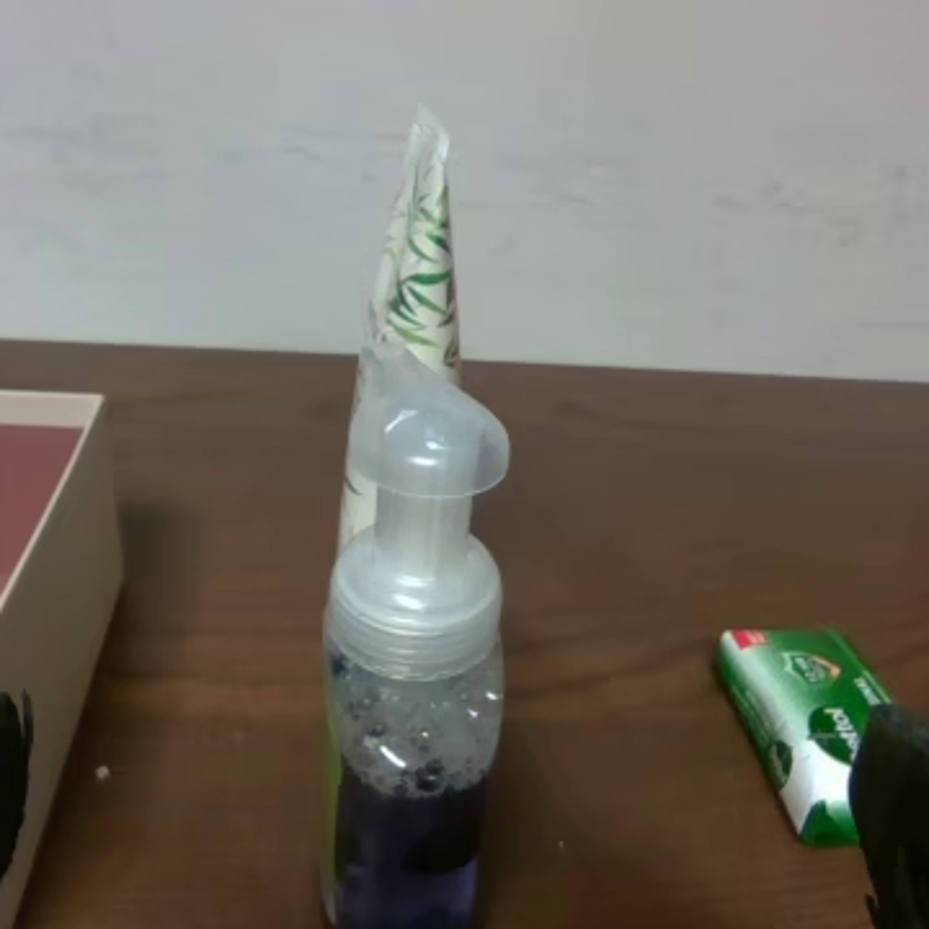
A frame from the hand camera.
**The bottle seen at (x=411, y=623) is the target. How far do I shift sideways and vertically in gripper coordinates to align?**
0.6 centimetres to the left, 3.7 centimetres down

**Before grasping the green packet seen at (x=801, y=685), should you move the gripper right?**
yes

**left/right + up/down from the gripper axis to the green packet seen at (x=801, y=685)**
13.8 centimetres to the right, 13.8 centimetres down

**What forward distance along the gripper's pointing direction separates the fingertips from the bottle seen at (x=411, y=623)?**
8.0 centimetres

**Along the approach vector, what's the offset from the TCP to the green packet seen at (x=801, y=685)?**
18.3 centimetres

